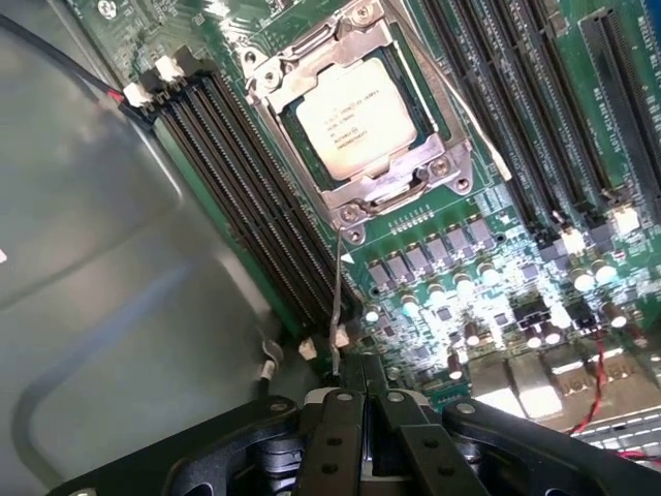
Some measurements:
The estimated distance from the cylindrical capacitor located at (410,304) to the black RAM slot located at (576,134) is 103 millimetres.
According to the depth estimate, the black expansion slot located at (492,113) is 167 millimetres from the camera.
